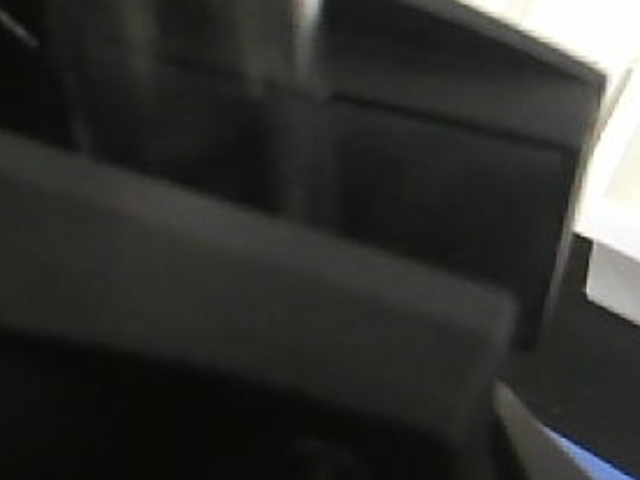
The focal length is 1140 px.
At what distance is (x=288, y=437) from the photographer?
0.203 feet

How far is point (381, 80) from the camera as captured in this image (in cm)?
9.8

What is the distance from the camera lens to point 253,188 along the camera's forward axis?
0.311 feet

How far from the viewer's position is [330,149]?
98 millimetres

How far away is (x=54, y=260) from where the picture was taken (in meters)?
0.062

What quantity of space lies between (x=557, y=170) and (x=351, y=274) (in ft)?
0.113

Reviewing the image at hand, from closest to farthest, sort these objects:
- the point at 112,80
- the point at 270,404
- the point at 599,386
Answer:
the point at 270,404
the point at 112,80
the point at 599,386

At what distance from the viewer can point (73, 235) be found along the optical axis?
63 mm

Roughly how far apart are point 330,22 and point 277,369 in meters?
0.052

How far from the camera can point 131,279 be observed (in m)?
0.062

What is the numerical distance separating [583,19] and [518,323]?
620 millimetres

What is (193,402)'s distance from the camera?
6.1cm

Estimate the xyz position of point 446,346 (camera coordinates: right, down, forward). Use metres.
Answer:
(0.007, 0.006, 0.063)

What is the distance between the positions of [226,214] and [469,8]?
1.84 inches

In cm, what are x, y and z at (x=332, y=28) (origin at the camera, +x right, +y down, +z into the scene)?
(0.1, -1.9, 10.4)

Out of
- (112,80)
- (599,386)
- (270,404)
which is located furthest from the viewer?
(599,386)

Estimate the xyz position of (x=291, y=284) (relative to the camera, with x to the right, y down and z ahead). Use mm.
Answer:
(-2, 2, 63)

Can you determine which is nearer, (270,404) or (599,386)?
(270,404)

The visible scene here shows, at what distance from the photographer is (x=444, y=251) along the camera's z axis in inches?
3.97

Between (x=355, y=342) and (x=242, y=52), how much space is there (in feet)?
0.116

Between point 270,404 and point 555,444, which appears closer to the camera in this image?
point 270,404
